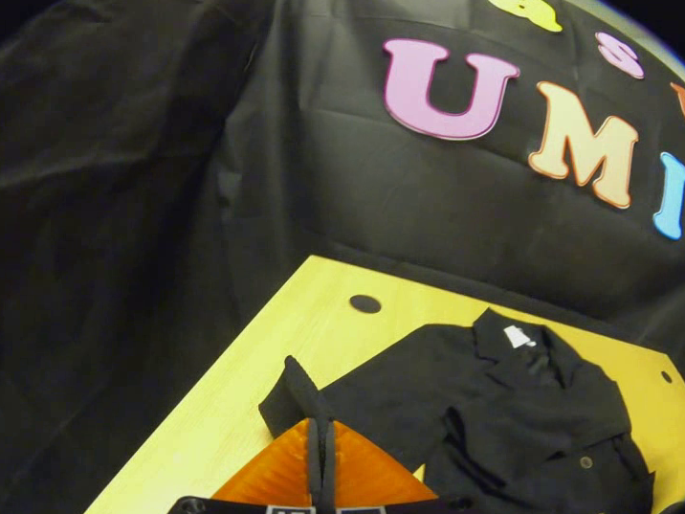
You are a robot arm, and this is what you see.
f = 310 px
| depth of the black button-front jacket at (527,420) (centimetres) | 24.1 |
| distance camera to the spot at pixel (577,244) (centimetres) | 62.7 |
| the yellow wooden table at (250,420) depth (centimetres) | 22.6 |
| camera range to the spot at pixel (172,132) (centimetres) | 44.6 |
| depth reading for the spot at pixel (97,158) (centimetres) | 28.3 |
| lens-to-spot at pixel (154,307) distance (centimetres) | 50.1 |
